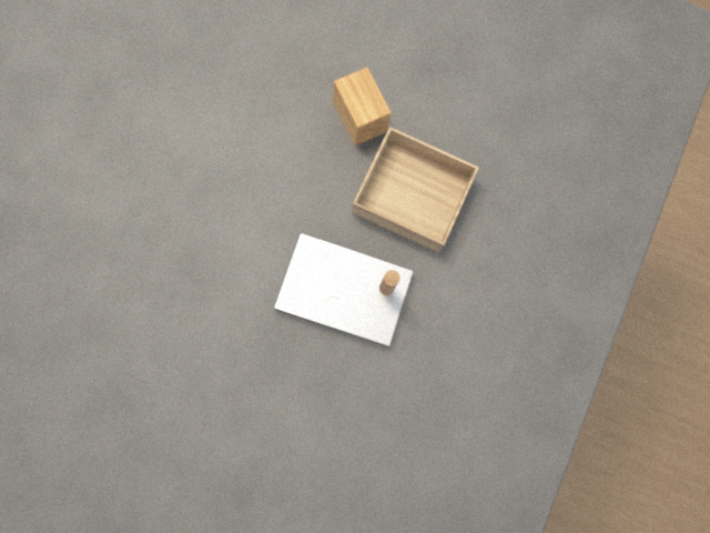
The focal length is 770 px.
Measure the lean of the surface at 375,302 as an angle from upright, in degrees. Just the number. 90
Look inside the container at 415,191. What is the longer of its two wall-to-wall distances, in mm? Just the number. 82
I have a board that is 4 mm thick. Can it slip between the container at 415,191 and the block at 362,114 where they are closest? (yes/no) Yes.
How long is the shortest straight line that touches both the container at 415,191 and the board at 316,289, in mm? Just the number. 27
